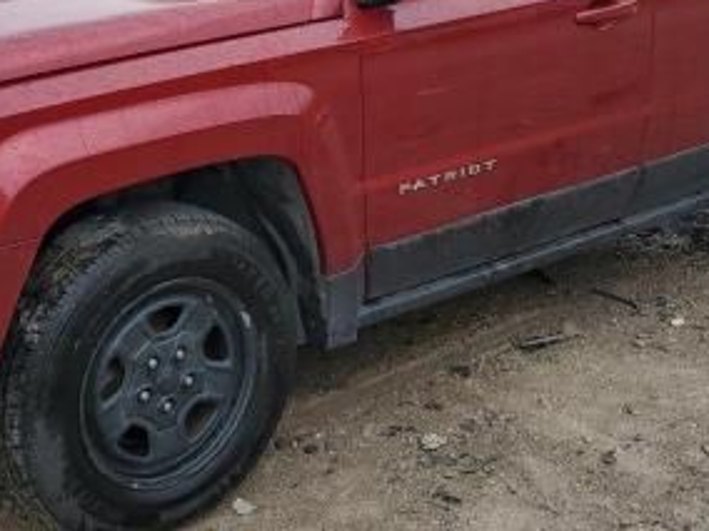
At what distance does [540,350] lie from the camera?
457 centimetres

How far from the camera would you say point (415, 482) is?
3734mm

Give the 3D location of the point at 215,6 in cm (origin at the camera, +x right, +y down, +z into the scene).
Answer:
(-33, -62, 324)

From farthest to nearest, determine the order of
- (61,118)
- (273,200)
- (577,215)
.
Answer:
(577,215)
(273,200)
(61,118)

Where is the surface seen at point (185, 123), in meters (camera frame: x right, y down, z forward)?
(-0.39, -0.33, 3.10)

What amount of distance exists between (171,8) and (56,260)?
2.17 ft

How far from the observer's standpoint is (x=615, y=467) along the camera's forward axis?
12.6ft

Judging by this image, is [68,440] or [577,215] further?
[577,215]

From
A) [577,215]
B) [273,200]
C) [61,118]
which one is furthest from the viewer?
[577,215]

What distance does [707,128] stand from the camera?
15.3 feet

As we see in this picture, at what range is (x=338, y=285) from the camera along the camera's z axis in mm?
3602

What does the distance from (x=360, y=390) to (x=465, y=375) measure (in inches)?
13.8

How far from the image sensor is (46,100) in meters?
2.89

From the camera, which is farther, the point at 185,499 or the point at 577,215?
the point at 577,215

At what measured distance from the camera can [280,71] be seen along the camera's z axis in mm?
3286

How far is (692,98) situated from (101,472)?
2.40 metres

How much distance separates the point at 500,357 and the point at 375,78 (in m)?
1.33

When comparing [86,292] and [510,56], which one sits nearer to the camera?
[86,292]

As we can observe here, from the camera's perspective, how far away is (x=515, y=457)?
12.7ft

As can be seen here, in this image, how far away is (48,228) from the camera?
2958mm

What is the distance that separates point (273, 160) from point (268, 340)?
45 cm

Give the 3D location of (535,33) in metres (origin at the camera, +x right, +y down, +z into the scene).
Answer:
(0.52, -0.66, 3.90)

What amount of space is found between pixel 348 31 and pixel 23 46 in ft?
2.88
